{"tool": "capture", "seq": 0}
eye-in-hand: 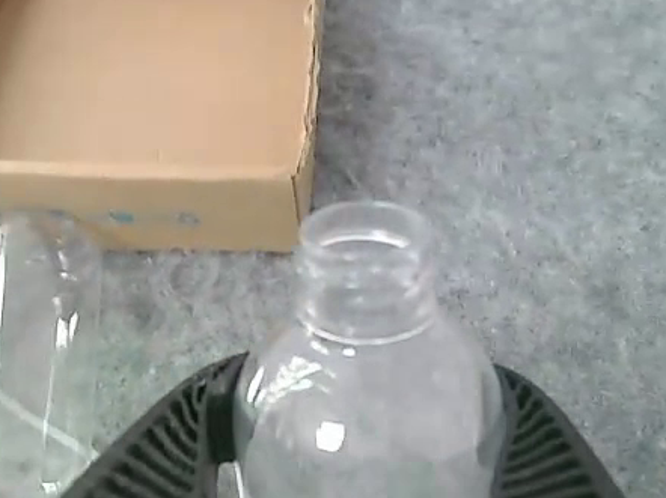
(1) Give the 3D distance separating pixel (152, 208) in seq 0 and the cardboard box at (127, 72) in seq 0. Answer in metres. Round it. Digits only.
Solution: 0.10
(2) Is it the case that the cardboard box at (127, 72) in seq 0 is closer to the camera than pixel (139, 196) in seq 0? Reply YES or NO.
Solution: NO
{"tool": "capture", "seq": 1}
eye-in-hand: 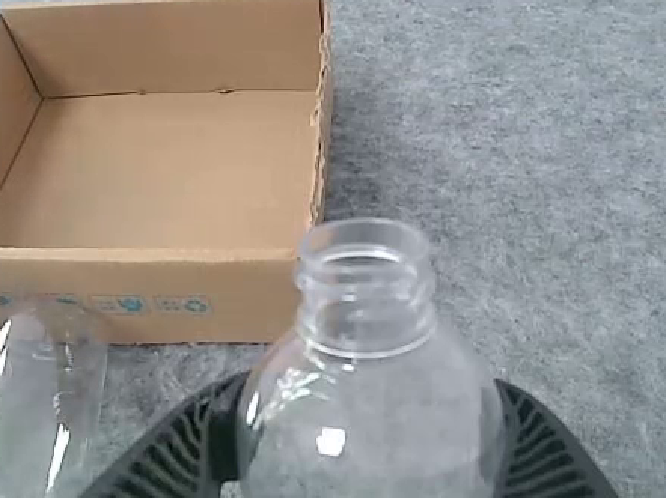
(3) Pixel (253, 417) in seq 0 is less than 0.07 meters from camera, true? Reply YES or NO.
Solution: NO
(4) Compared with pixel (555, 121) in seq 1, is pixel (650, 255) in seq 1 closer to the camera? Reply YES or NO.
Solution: YES
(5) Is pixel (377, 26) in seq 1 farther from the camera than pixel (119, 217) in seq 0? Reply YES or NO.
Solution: YES
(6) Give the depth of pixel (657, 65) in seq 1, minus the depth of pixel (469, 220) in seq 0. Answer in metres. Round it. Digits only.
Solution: 0.10
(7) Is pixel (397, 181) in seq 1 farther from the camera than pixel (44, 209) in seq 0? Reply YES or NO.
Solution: YES
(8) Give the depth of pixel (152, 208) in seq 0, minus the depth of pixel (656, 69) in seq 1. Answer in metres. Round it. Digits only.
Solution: -0.11
